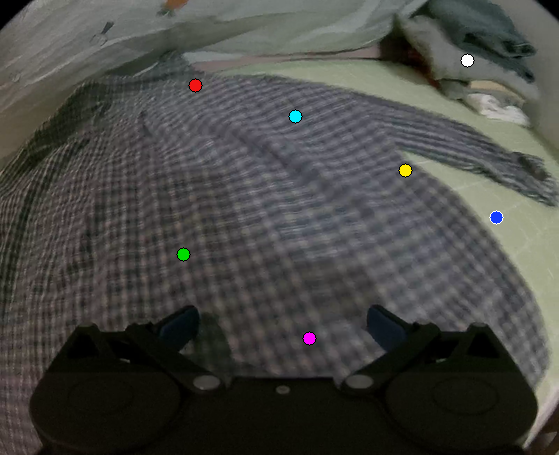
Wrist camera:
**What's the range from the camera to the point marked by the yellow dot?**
223 millimetres

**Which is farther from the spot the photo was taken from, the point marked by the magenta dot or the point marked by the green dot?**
the point marked by the green dot

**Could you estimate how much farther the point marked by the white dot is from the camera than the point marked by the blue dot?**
106 millimetres

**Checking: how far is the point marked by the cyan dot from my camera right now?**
266 millimetres

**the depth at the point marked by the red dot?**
339 millimetres

